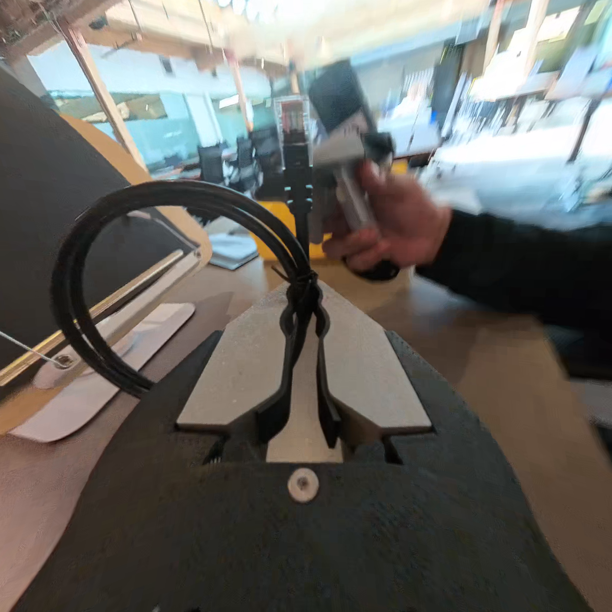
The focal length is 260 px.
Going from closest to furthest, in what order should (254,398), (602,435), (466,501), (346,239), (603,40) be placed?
(466,501), (254,398), (346,239), (602,435), (603,40)

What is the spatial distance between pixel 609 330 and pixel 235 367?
35.7cm

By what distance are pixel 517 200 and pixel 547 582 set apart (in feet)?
10.928

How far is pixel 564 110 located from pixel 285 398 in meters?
6.555

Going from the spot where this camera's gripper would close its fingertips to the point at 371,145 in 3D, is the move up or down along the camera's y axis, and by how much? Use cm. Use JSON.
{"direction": "up", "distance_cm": 10.3}

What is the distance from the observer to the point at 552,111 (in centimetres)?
412.1

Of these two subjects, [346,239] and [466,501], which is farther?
[346,239]

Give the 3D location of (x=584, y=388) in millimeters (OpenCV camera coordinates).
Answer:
(1037, 307, 956)

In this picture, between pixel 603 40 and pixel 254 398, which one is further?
pixel 603 40

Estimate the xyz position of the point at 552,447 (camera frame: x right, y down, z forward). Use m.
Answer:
(0.166, 0.095, 0.172)

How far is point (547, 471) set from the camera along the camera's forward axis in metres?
0.163

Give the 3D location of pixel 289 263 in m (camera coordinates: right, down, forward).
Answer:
(-0.008, -0.020, 0.118)

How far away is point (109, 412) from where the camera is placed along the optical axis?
0.880 ft

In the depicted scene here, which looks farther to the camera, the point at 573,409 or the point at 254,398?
the point at 573,409

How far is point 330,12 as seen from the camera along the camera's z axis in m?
4.872

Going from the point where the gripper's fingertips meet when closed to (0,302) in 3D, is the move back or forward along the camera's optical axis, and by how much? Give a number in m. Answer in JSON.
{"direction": "forward", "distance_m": 0.043}

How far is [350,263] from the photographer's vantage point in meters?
0.253

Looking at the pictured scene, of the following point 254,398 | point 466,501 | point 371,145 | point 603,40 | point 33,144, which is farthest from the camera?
point 603,40

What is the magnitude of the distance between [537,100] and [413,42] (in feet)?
7.838

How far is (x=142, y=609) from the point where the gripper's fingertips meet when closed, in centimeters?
13.2

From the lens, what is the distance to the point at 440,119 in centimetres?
417.0

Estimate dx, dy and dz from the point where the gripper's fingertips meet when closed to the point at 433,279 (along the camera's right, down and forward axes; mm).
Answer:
(149, -16, 147)

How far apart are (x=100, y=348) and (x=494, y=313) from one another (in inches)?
13.76

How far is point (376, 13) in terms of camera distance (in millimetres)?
4735

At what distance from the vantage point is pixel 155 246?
0.322 metres

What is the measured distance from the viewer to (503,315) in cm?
27.8

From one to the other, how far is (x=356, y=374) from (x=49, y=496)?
0.289 metres
